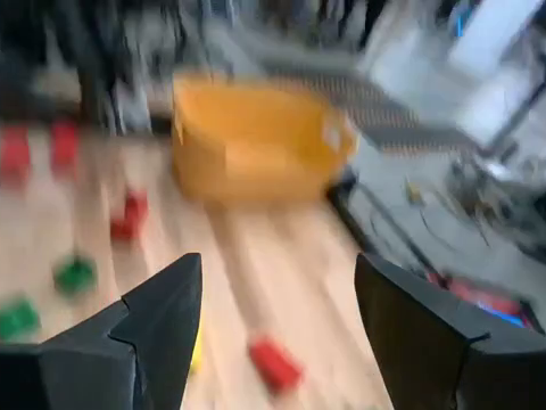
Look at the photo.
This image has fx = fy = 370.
In a photo editor, should I drag the red block @ (x=279, y=370) left or right to bring it horizontally closer to the green block @ (x=14, y=318)? -> left
If I tell a helper to swap the red block @ (x=279, y=370) with the green block @ (x=14, y=318), in which direction would they carry the red block @ (x=279, y=370) across the image, left or right? -> left
